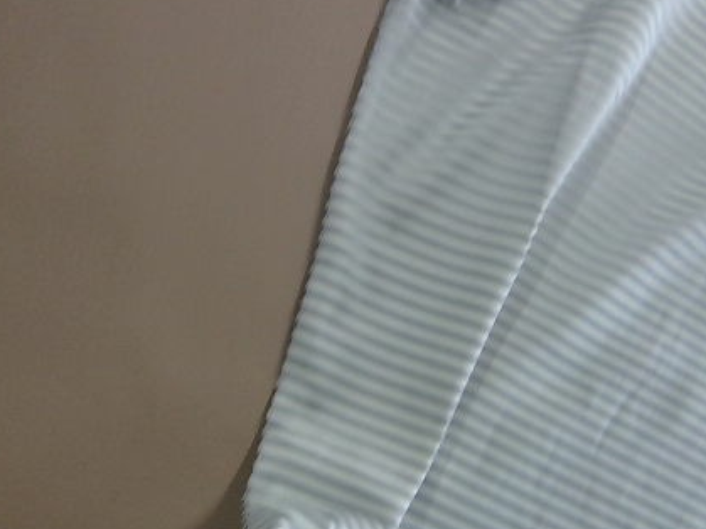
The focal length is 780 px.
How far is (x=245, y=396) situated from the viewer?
295 mm

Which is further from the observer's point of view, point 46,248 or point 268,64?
point 268,64

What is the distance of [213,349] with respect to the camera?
11.57 inches

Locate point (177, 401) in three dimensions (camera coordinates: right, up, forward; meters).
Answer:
(-0.065, -0.051, 0.288)

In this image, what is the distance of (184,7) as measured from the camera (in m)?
0.304

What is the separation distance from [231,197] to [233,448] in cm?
9.5

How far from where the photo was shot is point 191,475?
0.285 m

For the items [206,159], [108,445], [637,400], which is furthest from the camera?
[637,400]

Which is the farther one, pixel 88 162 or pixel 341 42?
pixel 341 42

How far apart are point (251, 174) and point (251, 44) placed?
0.166ft

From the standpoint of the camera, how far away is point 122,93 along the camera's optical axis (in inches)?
11.58

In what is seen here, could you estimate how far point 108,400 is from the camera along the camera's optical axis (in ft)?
0.923

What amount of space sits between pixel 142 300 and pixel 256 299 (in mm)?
42

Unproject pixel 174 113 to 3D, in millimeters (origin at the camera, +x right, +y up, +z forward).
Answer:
(-67, 56, 299)

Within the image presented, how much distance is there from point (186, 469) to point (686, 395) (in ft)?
0.739

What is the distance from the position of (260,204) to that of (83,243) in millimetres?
66

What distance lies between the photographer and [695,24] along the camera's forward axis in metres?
0.372

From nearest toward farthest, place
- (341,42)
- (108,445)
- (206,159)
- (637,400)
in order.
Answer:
(108,445) → (206,159) → (341,42) → (637,400)

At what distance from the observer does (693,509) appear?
350 millimetres

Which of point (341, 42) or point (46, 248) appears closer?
point (46, 248)

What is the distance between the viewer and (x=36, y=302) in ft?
0.913

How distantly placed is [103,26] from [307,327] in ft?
0.440

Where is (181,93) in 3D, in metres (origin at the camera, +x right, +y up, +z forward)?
(-0.065, 0.064, 0.300)
